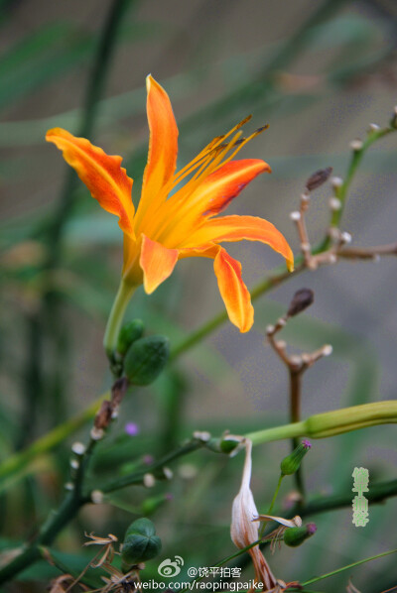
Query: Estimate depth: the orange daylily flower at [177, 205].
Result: 32.2 cm
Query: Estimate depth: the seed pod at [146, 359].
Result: 32.4 cm
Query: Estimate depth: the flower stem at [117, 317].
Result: 33.8 cm
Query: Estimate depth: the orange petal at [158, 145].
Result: 30.2 cm
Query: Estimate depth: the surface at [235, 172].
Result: 31.4 cm
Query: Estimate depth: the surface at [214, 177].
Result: 31.7 cm
